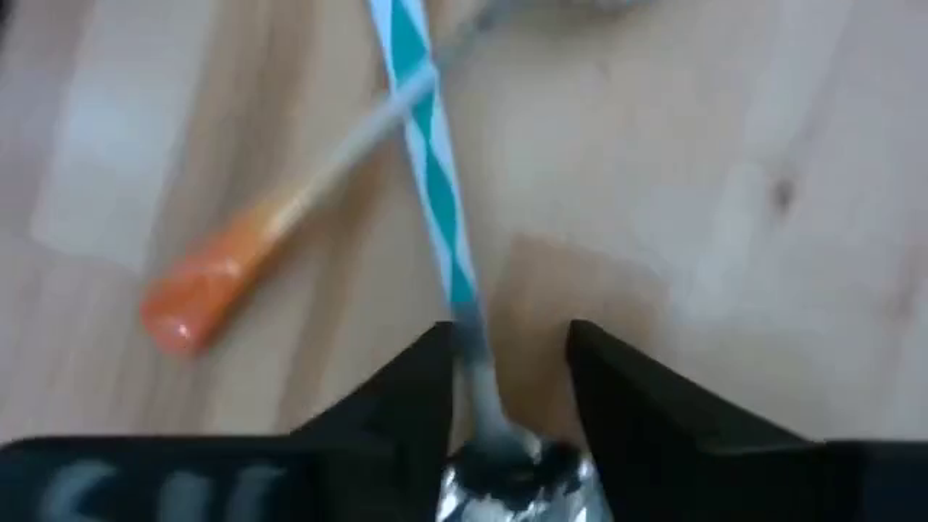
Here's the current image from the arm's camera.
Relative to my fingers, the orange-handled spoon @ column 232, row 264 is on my left.
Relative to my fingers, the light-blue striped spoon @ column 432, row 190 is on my left.
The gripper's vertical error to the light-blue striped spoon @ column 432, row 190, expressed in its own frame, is 4 cm up.
